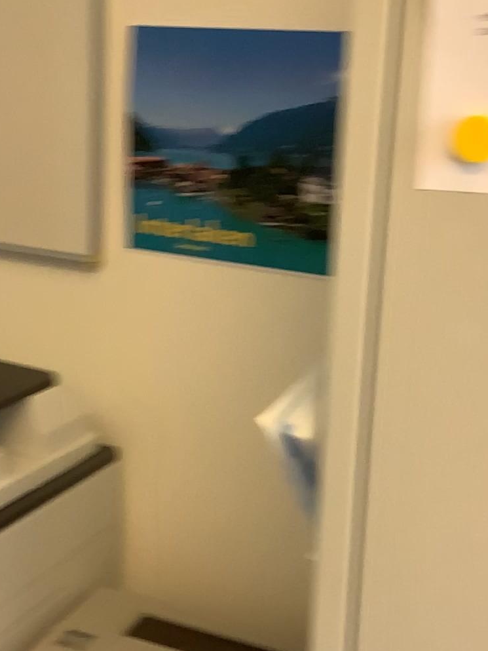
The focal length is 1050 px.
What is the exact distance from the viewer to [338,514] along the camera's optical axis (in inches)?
30.4

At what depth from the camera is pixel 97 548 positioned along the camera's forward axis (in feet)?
4.62

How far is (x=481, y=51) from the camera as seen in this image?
65 centimetres

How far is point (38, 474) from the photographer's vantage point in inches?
50.0

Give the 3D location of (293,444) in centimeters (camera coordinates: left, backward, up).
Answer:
(-5, -100, -11)

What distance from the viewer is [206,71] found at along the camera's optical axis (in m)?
1.30

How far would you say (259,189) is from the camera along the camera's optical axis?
132 cm

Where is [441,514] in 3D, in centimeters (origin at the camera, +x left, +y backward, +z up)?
(-14, -74, -13)

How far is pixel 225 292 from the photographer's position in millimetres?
1364

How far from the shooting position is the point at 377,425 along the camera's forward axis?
2.44 ft

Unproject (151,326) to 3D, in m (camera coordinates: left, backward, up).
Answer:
(0.13, -1.43, 0.00)

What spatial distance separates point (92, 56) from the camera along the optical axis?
1357 millimetres
